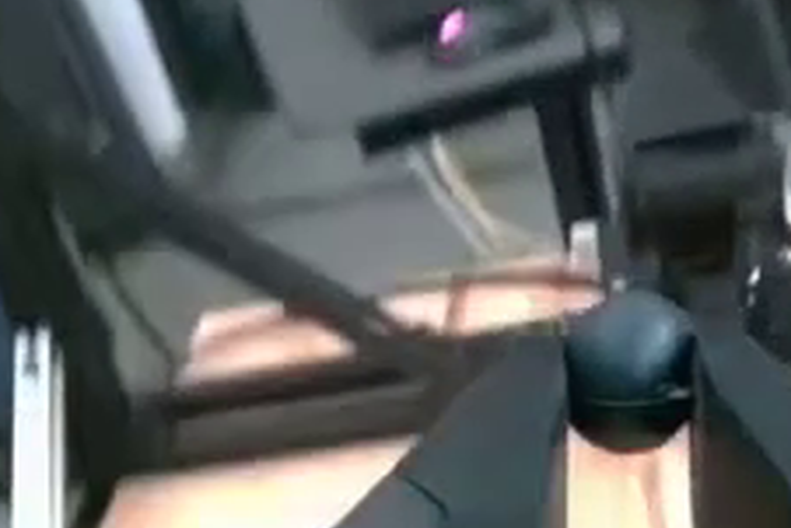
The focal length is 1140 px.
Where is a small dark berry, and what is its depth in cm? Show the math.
Position in the image: (624, 365)
Edges: (630, 291), (630, 449)
Apparent span = 449 - 291 = 158 px
Actual span ≈ 1.5 cm
Depth = focal length × actual span / apparent span = 1140 × 1.5 / 158 = 10.8 cm
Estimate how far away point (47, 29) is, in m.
3.169
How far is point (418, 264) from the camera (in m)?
2.771
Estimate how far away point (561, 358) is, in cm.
9.9
